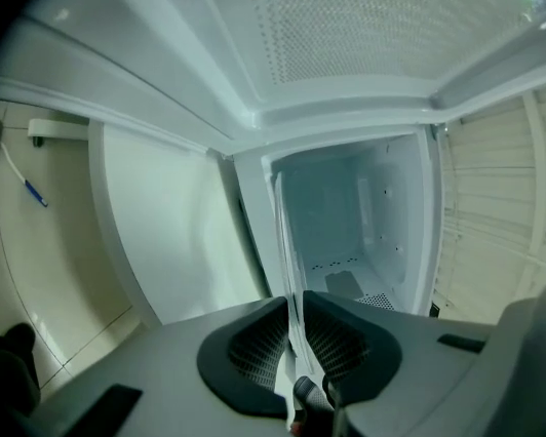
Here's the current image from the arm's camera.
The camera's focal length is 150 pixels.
**Find the distance between point (195, 216) and point (314, 117). Measure in centimeters.**
11

**Give the 3D distance separating point (299, 144) and point (363, 124). Measure in centimeters.**
6

**How far does point (430, 223) sit from point (233, 141) in centimeters?**
23

**Would point (314, 117) be more than 16 cm from the camera in this shot? (yes/no)**
No

**Give me the depth of point (430, 223). Measure in centimeters.**
14

**How far does point (195, 216) lie from the point of view of this shot in centimeters?**
11

**Tell which is farther away: point (233, 141) or point (299, 144).**
point (299, 144)

